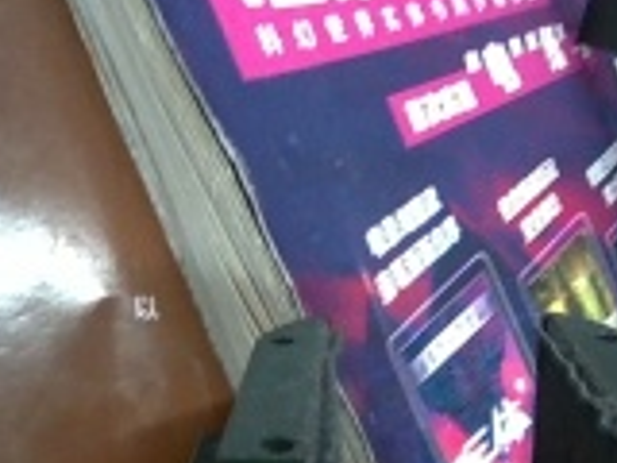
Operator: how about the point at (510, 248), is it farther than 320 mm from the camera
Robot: no
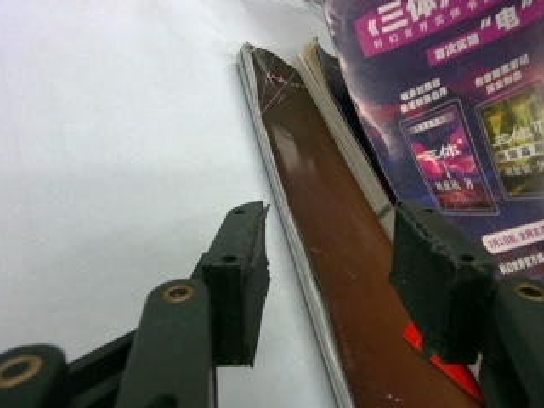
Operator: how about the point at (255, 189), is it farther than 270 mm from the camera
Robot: no
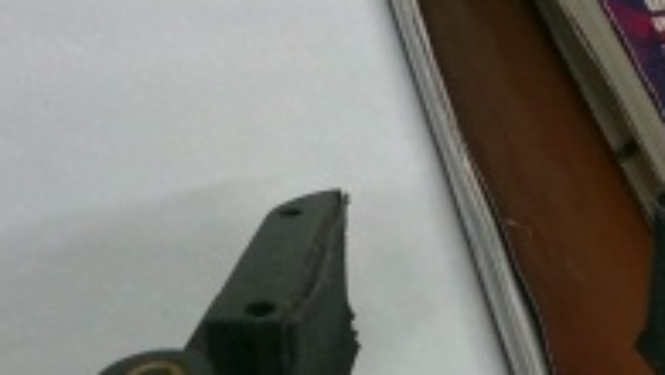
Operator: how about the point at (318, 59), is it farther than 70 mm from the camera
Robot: yes
